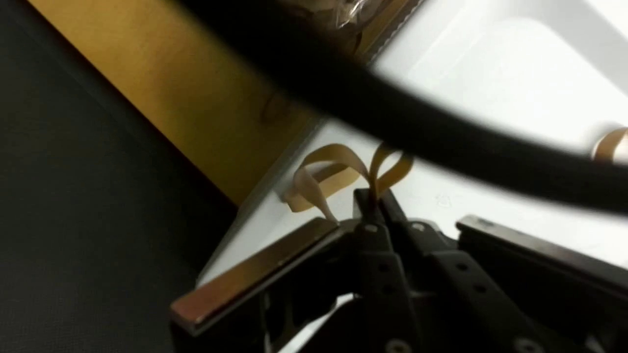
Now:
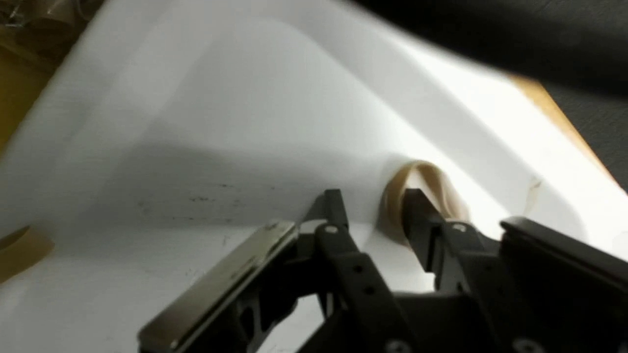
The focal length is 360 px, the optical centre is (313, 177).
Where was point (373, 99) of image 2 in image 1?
[593, 80]
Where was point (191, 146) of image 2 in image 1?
[454, 114]
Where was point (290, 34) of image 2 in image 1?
[538, 35]
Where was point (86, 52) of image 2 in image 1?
[400, 52]
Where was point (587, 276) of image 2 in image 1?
on the gripper
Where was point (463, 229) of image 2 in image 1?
on the gripper
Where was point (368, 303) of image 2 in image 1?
on the gripper
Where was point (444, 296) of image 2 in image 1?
on the gripper
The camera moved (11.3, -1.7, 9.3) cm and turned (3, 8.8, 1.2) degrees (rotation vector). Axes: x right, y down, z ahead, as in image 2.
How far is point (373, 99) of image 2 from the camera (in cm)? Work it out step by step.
Same point in image 1: (593, 80)
Lens distortion: small
Without the rotation = (593, 80) rotated by (-3, -8.8, -1.2) degrees = (509, 104)
Disparity in x = 509 - 373 = 136 px
Pixels from centre = 509 - 313 = 196 px
Depth = (focal length * move right - pixels from centre * move ahead) / disparity = (360 * 11.3 - 196 * 9.3) / 136 = (4068 - 1822.8) / 136 = 2245.2 / 136 = 16.5 cm
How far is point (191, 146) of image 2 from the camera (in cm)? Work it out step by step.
Same point in image 1: (454, 114)
Lens distortion: small
Without the rotation = (454, 114) rotated by (-3, -8.8, -1.2) degrees = (392, 133)
Disparity in x = 392 - 191 = 201 px
Pixels from centre = 392 - 313 = 79 px
Depth = (focal length * move right - pixels from centre * move ahead) / disparity = (360 * 11.3 - 79 * 9.3) / 201 = (4068 - 734.7) / 201 = 3333.3 / 201 = 16.6 cm
